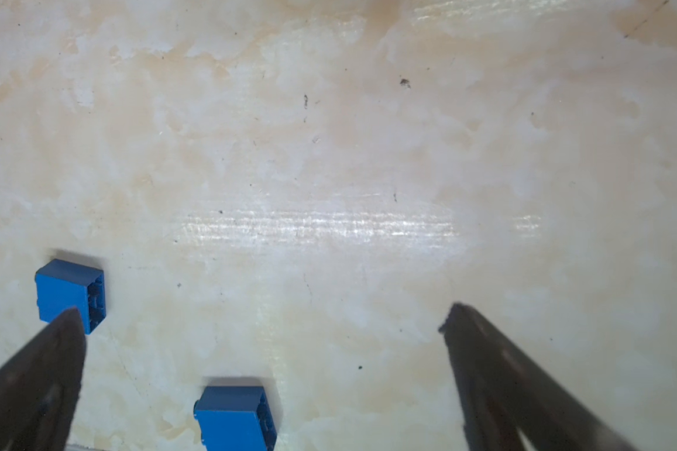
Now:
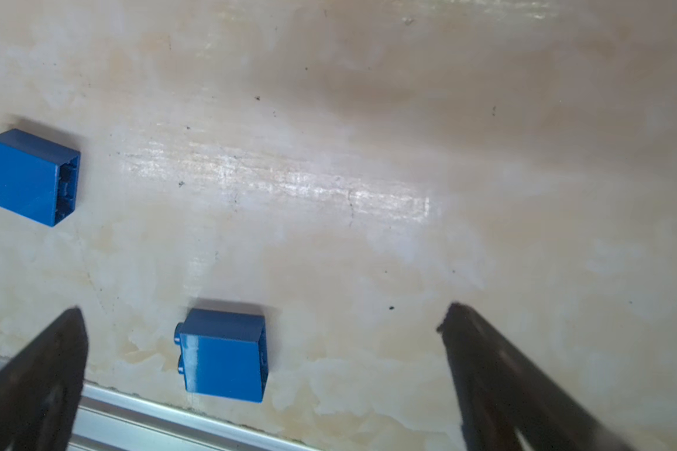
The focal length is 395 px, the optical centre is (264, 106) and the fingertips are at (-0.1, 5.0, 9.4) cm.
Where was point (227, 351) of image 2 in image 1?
[233, 420]
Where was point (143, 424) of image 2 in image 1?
out of view
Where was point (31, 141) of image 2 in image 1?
[67, 267]
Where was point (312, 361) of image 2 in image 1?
[309, 422]
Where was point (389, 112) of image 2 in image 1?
[318, 208]
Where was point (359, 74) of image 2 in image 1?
[288, 183]
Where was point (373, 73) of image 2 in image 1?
[298, 181]
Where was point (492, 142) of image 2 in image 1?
[401, 221]
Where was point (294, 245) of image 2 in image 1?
[272, 323]
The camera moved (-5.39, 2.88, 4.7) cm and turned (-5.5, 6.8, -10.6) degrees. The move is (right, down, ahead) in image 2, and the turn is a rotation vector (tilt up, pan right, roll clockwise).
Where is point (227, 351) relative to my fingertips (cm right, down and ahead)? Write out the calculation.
Same point in image 1: (233, 420)
Lens distortion: small
With the camera's turn undone = (233, 420) rotated by (5.5, -6.8, 10.6) degrees = (137, 355)
Disparity in x = 137 − 227 = -90 px
Pixels from centre = 137 − 264 = -127 px
Depth = (focal length × move right − pixels from centre × move ahead) / disparity = (395 × (-5.39) − (-127) × 4.7) / (-90) = (-2129.05 − (-596.9)) / (-90) = -1532.15 / (-90) = 17.0 cm
Right of the camera ≈ -1.6 cm
Down from the camera ≈ 9.9 cm
From the fingertips = (right, down, depth) − fingertips = (-1.6, 9.9, 17.0) − (-0.1, 5.0, 9.4) = (-1.5, 4.9, 7.6) cm
Would closing now pinch that exact spot? no
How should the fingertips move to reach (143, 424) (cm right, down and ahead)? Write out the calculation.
Same point in image 1: out of view, so can't triangulate
Depth ≈ 22.4 cm
Right of the camera ≈ -6.9 cm
Down from the camera ≈ 17.0 cm
From the fingertips = (right, down, depth) − fingertips = (-6.9, 17.0, 22.4) − (-0.1, 5.0, 9.4) = (-6.8, 12.0, 13.0) cm
Would closing now pinch that exact spot? no
